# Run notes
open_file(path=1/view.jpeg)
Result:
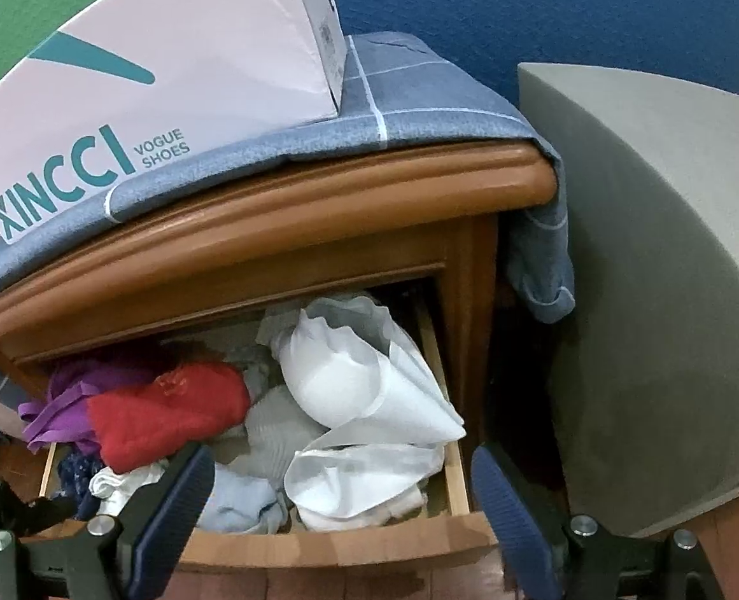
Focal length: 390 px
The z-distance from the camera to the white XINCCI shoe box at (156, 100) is 169 millimetres.
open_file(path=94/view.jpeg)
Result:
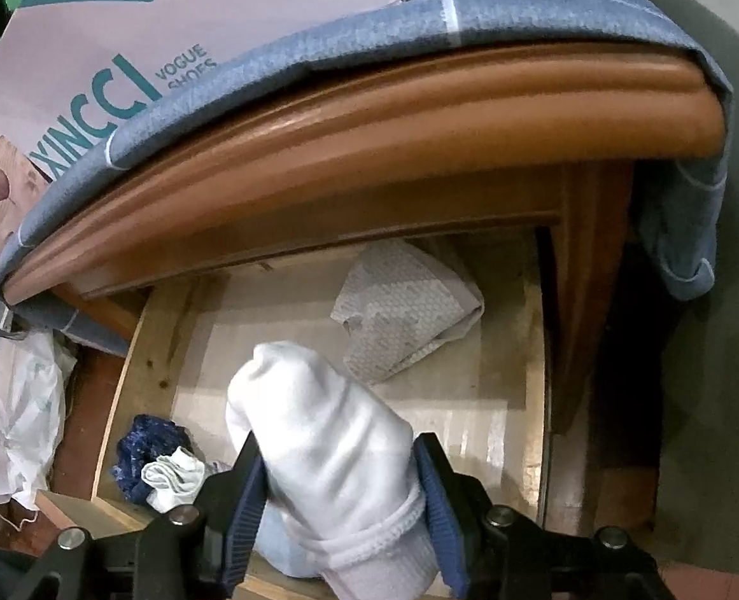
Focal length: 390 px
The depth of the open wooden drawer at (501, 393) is 250 millimetres.
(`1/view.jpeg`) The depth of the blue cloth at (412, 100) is 188 millimetres.
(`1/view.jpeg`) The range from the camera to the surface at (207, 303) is 229 millimetres.
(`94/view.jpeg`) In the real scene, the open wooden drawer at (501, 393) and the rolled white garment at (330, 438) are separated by 186 millimetres, point to point.
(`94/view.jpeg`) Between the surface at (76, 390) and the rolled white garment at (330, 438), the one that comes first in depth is the rolled white garment at (330, 438).
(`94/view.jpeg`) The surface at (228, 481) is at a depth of 83 millimetres.
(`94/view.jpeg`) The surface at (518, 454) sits 224 millimetres from the camera.
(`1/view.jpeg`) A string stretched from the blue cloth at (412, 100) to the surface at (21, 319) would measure 266 millimetres.
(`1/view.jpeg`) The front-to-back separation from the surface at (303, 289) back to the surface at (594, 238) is 53 millimetres.
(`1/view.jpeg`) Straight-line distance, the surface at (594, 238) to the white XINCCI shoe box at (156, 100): 323 millimetres.
